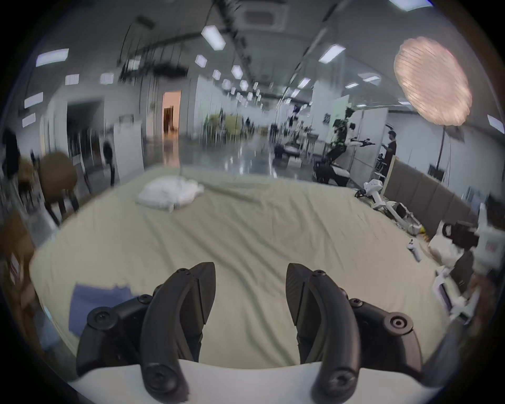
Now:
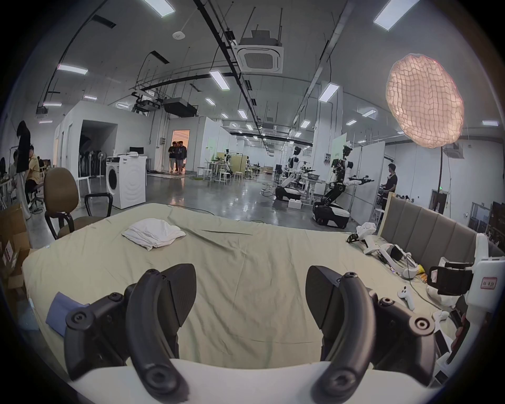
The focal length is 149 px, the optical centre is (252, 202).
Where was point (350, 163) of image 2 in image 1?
[352, 125]
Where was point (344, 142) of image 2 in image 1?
[347, 103]
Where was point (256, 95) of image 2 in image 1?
[251, 53]
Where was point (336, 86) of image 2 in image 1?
[339, 48]
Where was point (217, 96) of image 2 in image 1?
[209, 55]
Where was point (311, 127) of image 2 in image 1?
[309, 87]
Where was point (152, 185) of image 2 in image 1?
[147, 152]
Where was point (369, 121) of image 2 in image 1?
[370, 87]
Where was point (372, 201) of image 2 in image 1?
[372, 164]
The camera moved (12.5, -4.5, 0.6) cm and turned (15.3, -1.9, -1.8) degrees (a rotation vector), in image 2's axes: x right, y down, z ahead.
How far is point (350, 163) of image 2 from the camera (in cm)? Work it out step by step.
In image 1: (352, 125)
Lens distortion: too large to triangulate
Estimated depth ~ 212.5 cm
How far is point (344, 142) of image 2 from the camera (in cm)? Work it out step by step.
In image 1: (347, 103)
Lens distortion: too large to triangulate
Estimated depth ~ 299.5 cm
